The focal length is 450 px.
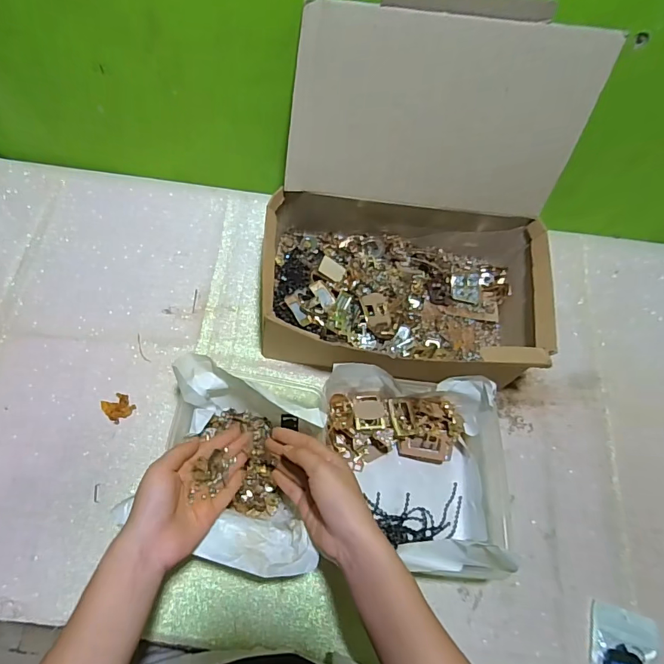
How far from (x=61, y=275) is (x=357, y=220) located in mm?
415

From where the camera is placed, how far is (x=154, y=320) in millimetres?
577

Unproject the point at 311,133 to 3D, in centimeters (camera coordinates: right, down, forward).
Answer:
(-3.0, -22.7, 53.1)

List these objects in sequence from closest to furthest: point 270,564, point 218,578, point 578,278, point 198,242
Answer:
point 270,564
point 218,578
point 198,242
point 578,278

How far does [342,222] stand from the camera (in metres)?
0.626

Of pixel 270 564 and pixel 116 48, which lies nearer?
pixel 270 564

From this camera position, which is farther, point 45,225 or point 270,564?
point 45,225

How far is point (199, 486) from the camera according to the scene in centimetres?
40.4

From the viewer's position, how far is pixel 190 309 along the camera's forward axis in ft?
1.947

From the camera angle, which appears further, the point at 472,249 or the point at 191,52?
the point at 472,249

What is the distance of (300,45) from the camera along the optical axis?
18.96 inches

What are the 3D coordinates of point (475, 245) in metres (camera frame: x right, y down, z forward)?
(0.190, -0.118, 0.671)

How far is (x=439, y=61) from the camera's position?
502 mm

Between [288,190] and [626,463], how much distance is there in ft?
1.725

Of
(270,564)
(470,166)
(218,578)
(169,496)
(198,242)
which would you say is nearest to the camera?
(169,496)

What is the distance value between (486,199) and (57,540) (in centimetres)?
63.9

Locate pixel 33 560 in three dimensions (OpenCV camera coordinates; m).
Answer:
(-0.327, 0.250, 0.436)

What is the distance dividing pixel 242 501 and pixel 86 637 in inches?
8.30

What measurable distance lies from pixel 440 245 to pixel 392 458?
0.309 meters

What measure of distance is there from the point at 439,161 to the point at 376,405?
297 millimetres

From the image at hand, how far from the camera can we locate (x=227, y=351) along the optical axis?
575 mm

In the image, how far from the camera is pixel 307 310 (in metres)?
0.555

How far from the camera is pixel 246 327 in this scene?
1.953 feet
